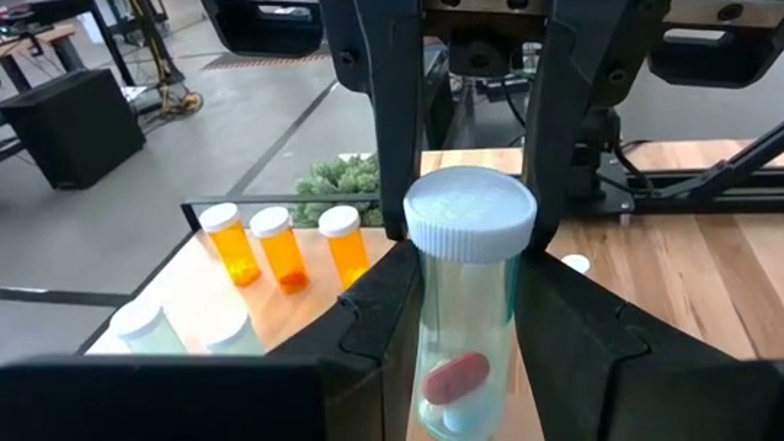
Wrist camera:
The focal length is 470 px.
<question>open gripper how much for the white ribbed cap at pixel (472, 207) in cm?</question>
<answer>2.7</answer>
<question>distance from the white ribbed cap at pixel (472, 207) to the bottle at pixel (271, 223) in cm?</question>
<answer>25.2</answer>
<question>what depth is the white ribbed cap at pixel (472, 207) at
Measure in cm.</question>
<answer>9.9</answer>
